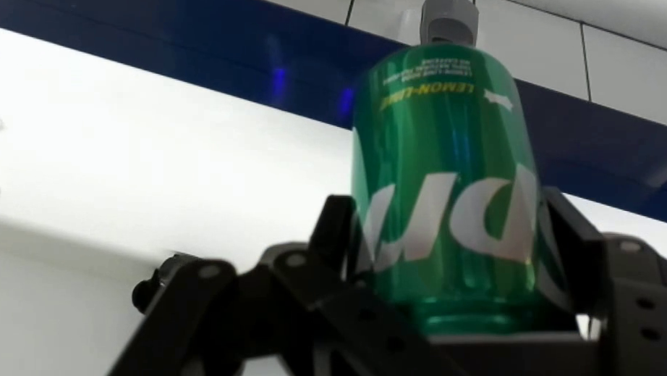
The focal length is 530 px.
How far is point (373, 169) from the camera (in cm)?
15.2
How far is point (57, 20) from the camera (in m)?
0.26
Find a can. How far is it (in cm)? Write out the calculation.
Pixel: (446, 138)
Edge pixels: (356, 220), (536, 174)
Size in the image = √((536 − 356)² + (220 − 174)²) = 186 px
Real size ≈ 5.1 cm
Distance from the camera = focal length × real size ÷ size in the image = 530 × 5.1 ÷ 186 = 14.5 cm
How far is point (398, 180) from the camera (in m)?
0.14
